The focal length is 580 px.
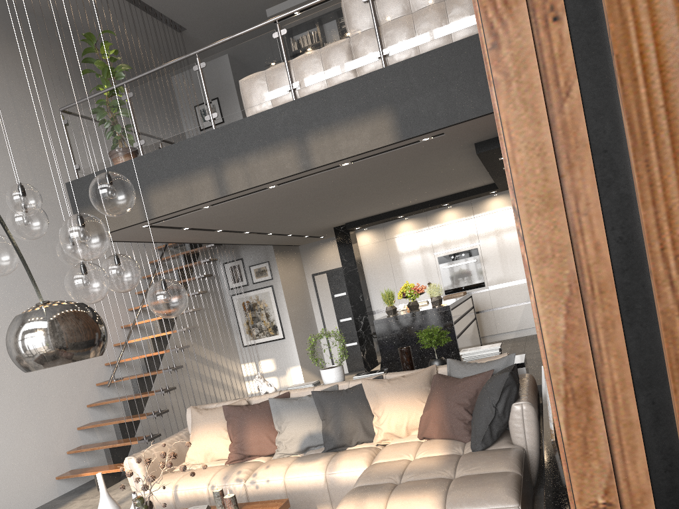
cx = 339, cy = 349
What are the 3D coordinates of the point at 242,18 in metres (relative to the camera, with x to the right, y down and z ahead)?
(-1.48, -5.04, 8.86)

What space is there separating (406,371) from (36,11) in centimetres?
697

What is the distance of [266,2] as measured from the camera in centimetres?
856

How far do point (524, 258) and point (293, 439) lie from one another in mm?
3877

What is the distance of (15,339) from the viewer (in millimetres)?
1877

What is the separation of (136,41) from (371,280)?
516cm

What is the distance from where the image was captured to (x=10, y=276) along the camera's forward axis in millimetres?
6511

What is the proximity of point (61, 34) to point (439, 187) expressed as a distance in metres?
5.59

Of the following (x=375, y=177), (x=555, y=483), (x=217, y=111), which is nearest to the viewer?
(x=555, y=483)

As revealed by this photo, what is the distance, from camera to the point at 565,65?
555 mm

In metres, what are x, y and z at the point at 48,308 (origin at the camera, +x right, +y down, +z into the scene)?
(-0.96, -0.13, 1.91)

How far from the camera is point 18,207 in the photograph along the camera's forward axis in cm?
296

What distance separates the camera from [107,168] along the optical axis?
573 centimetres

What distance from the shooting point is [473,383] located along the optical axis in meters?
3.98

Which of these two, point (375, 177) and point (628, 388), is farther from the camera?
point (375, 177)

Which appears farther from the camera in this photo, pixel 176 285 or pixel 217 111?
pixel 217 111

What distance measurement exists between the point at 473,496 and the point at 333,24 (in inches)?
159

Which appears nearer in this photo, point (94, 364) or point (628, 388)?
point (628, 388)

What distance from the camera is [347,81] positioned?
4841mm

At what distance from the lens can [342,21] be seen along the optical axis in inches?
191

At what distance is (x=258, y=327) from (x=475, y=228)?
13.6ft

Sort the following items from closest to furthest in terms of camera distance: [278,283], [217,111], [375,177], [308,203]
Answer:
[217,111], [375,177], [308,203], [278,283]

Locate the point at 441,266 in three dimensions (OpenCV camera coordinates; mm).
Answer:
(1667, -1346, 9503)
